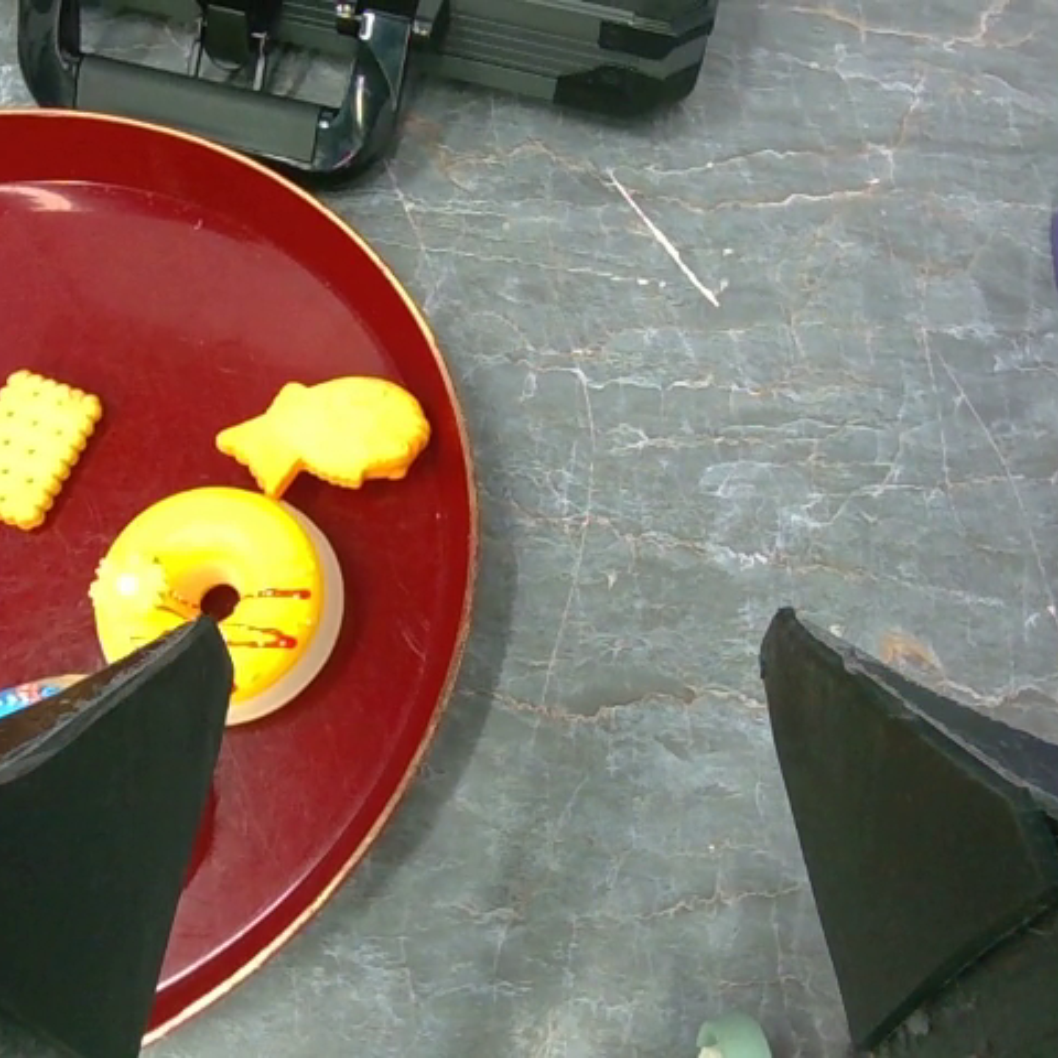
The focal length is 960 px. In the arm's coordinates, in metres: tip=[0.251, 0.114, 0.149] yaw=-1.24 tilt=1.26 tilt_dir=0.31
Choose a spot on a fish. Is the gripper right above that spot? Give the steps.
Fish: pixel (342, 428)
Spot straight below the gripper: (478, 762)
Error right in the picture ≈ -0.042 m
Error up in the picture ≈ 0.096 m
Picture right, in the arm's axes = (cos(yaw), sin(yaw)) = (cos(-1.24), sin(-1.24)) = (0.325, -0.946)
Picture up, in the arm's axes = (-sin(yaw), cos(yaw)) = (0.946, 0.325)
Move = error right * picture right + error up * picture up = -0.042 * (0.325, -0.946) + 0.096 * (0.946, 0.325) = (0.077, 0.071) m
New position = tip + move = (0.251, 0.114) + (0.077, 0.071) = (0.328, 0.185) m
Distance to move = sqrt(0.077^2 + 0.071^2) = 0.105 m
Lined up (within 0.02 m)? 0.105 >= 0.02, so no
